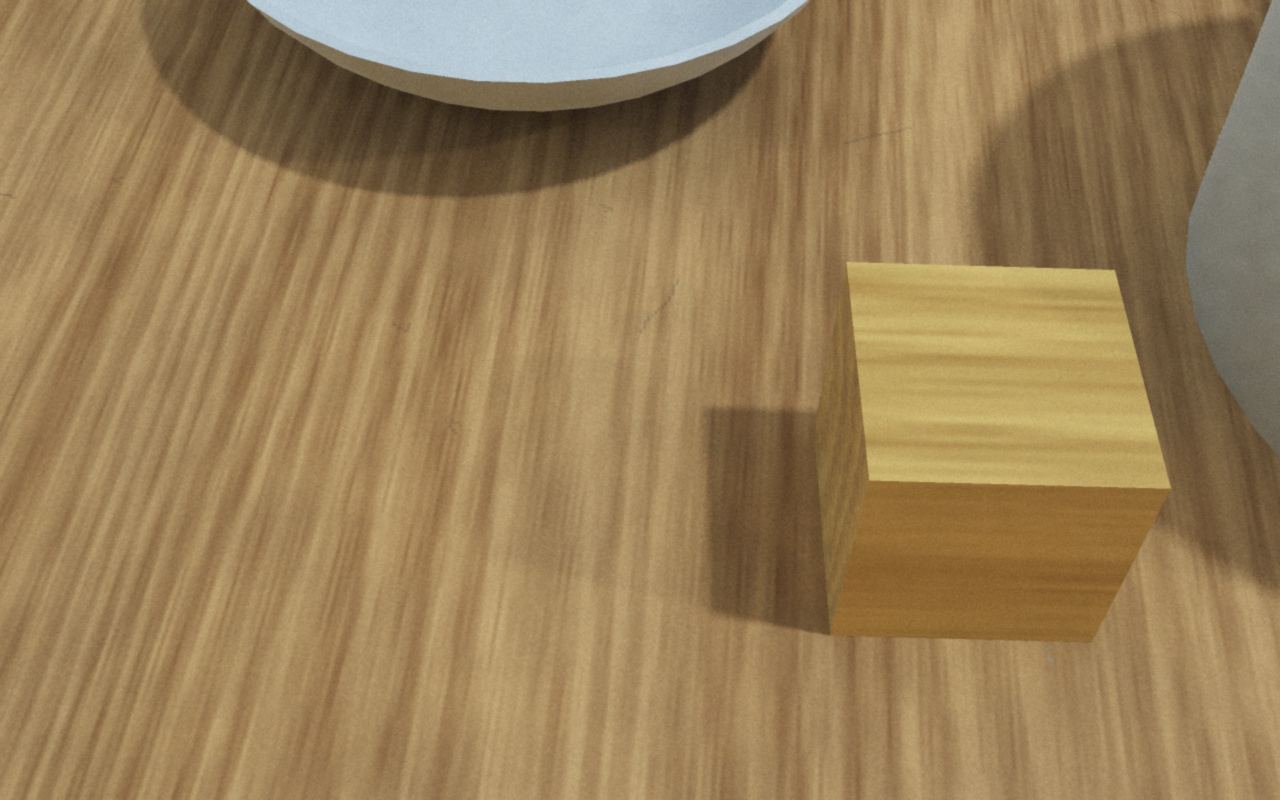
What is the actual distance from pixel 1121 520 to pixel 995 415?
25 mm

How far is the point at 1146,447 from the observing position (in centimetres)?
22.9

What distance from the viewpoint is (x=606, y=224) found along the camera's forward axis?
1.042ft

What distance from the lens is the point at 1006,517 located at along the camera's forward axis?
23.0 centimetres

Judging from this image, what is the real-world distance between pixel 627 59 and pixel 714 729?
0.540 feet

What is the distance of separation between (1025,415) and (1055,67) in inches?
5.98

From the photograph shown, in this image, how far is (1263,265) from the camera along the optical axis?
0.28m

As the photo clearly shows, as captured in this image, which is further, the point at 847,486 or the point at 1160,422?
the point at 1160,422

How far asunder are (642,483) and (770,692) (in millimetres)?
47

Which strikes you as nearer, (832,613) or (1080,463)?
(1080,463)

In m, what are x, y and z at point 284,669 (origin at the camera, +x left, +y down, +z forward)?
(0.058, 0.044, 0.250)

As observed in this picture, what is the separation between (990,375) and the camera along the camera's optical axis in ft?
0.78

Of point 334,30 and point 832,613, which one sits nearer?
point 832,613

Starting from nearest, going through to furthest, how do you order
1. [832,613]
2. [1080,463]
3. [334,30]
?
1. [1080,463]
2. [832,613]
3. [334,30]

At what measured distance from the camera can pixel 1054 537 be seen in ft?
0.77

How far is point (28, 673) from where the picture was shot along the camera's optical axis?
24.8 centimetres

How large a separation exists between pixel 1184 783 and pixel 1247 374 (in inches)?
3.32

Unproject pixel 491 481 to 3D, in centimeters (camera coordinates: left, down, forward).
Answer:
(2.7, 1.5, 27.5)

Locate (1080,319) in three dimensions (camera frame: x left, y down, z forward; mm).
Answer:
(-70, -13, 245)

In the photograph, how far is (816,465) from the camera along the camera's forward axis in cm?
28.0

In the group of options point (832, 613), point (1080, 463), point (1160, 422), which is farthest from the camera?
point (1160, 422)

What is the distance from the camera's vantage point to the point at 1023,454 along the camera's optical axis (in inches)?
8.93

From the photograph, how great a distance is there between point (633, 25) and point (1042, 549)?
17.3 cm
